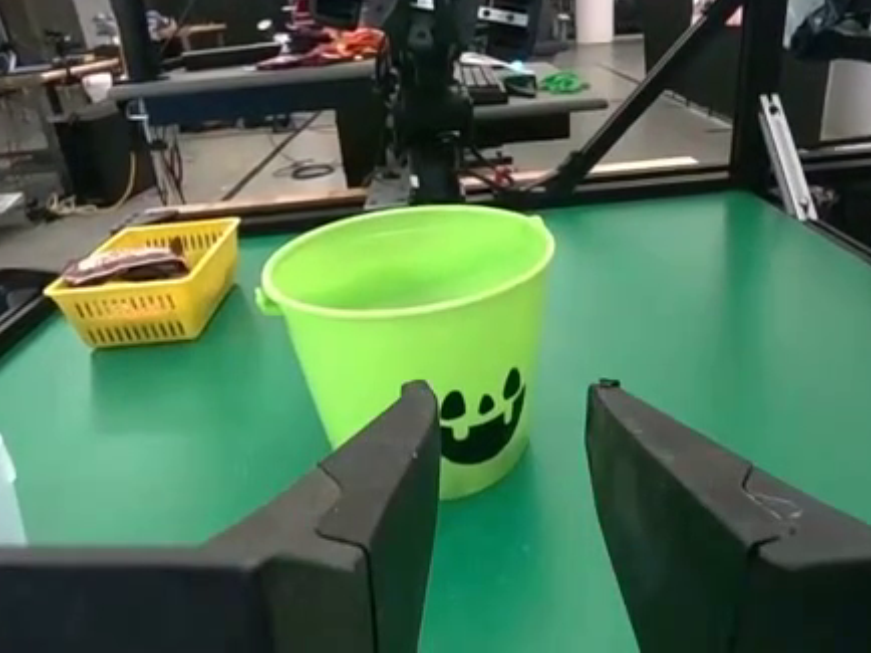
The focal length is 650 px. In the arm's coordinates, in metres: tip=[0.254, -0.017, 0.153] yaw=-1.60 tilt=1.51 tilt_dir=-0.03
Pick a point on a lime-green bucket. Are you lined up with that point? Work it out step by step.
Lime-green bucket: pixel (402, 290)
Where the gripper would land, going straight down: below the image
Gap right in the image ≈ -0.050 m
Gap up in the image ≈ 0.286 m
Image right, in the arm's axes = (cos(yaw), sin(yaw)) = (cos(-1.60), sin(-1.60)) = (-0.029, -1.000)
Image up, in the arm's axes = (-sin(yaw), cos(yaw)) = (1.000, -0.029)
Move = gap right · image right + gap up · image up = -0.050 · (-0.029, -1.000) + 0.286 · (1.000, -0.029) = (0.287, 0.042) m
Goal = tip + move = (0.254, -0.017) + (0.287, 0.042) = (0.541, 0.025) m
Distance to move = √(0.287² + 0.042²) = 0.290 m
Lined up (within 0.02 m)? 0.290 ≥ 0.02, so no
